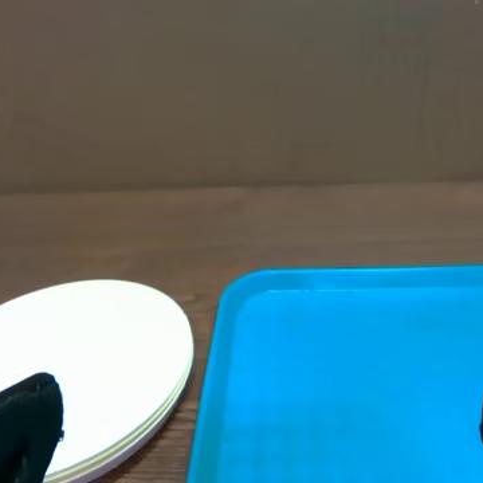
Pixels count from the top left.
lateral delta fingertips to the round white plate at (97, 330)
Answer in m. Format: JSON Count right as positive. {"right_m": -0.142}
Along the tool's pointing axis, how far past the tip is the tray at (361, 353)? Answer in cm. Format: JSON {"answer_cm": 18.7}
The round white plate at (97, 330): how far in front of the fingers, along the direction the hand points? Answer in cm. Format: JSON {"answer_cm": 21.2}
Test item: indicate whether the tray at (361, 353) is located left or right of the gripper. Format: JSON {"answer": "right"}
